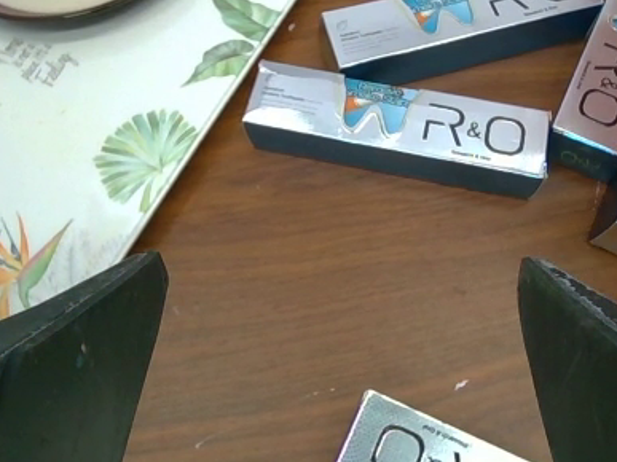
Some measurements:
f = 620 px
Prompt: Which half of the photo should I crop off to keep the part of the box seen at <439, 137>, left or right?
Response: left

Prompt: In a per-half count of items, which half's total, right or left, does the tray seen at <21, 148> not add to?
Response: right

